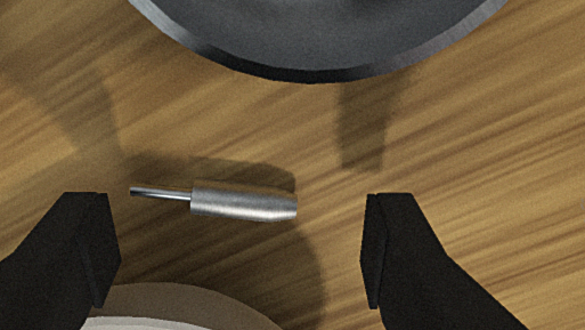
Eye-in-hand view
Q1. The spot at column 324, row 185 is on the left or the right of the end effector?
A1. Right

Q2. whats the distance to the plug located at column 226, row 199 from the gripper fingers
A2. Roughly 12 millimeters

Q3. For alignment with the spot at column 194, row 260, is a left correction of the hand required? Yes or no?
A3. Yes

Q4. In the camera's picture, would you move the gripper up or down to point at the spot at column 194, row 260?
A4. Down

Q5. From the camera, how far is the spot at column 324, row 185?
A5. Roughly 128 millimeters

